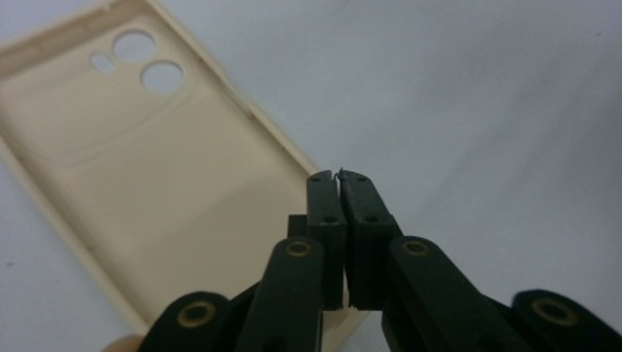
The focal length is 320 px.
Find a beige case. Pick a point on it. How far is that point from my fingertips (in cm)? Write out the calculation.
Where the fingertips would meet: at (337, 197), depth ≈ 11.4 cm
Beige case: at (160, 172), depth ≈ 12.6 cm
Ahead = object depth - fingertip depth = 12.6 - 11.4 = 1.2 cm
Right of the fingertips ≈ -6.9 cm
Down from the fingertips ≈ -0.9 cm
Total distance = sqrt(ahead^2 + right^2 + down^2) = sqrt(1.2^2 + (-6.9)^2 + (-0.9)^2) = 7.1 cm
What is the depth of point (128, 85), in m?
0.14
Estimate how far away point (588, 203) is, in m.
0.16
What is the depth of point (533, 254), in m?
0.14
